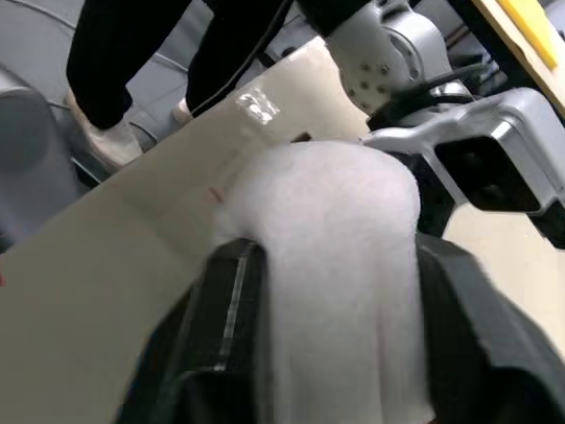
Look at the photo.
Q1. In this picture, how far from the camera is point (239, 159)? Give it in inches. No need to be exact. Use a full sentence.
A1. The range from the camera to point (239, 159) is 11 in.

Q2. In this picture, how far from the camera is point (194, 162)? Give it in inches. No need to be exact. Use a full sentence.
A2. The range from the camera to point (194, 162) is 10 in.

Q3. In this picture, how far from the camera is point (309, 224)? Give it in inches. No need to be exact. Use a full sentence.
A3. The range from the camera to point (309, 224) is 3 in.

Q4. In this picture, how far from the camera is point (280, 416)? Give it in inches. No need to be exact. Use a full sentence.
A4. The range from the camera to point (280, 416) is 3 in.

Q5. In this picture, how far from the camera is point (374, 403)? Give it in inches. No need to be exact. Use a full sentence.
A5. The range from the camera to point (374, 403) is 3 in.

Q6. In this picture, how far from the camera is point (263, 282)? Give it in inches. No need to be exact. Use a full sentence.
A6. The range from the camera to point (263, 282) is 3 in.

